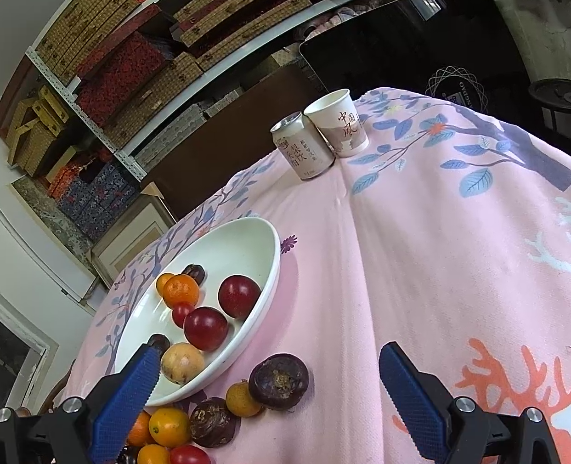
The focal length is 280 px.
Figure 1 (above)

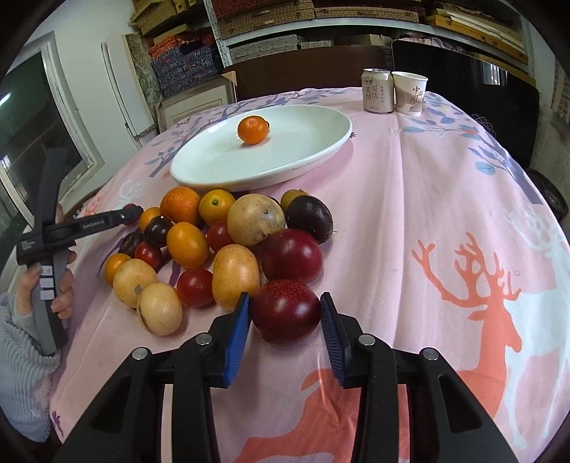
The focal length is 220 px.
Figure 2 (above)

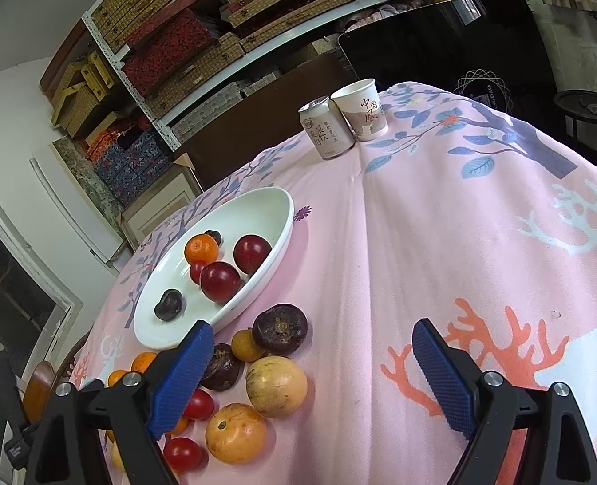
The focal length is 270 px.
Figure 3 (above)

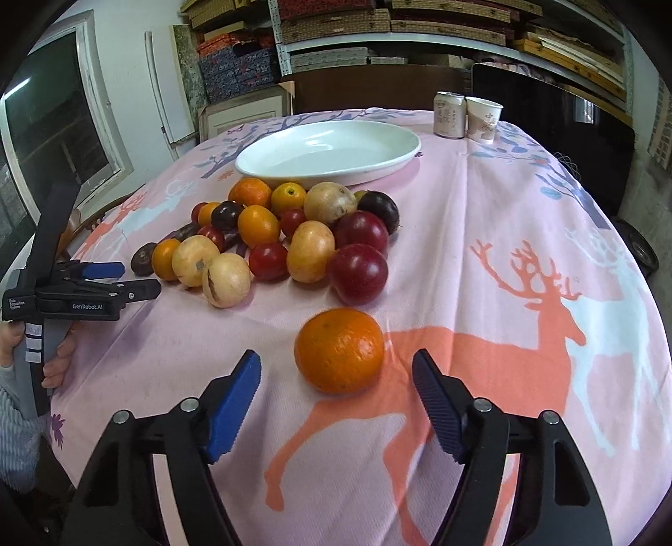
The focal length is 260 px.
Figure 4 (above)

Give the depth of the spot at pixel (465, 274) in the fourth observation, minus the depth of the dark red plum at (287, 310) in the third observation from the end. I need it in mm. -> 68 millimetres
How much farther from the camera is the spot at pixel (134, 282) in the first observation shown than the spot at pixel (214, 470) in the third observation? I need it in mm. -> 406 millimetres
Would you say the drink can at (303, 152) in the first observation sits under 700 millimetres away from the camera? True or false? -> true
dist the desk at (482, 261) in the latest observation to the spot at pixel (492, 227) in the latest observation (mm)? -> about 52 millimetres
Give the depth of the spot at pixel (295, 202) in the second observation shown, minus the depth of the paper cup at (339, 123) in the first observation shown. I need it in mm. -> -200 millimetres
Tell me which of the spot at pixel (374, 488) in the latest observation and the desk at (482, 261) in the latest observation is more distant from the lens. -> the desk at (482, 261) in the latest observation
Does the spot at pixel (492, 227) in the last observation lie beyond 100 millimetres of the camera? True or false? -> true
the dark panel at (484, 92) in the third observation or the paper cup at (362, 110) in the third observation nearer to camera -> the paper cup
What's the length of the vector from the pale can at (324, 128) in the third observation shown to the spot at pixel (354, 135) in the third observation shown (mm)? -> about 56 millimetres
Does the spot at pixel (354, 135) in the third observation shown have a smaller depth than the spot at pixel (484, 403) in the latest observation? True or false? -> false
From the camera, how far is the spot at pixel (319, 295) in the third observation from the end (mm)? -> about 141 millimetres
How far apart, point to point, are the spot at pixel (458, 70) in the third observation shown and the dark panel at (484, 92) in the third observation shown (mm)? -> about 148 millimetres
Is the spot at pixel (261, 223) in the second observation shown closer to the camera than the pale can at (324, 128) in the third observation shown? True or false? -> true
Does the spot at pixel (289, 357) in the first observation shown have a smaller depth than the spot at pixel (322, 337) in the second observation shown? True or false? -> false
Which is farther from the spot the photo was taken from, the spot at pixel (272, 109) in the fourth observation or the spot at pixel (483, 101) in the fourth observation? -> the spot at pixel (272, 109) in the fourth observation
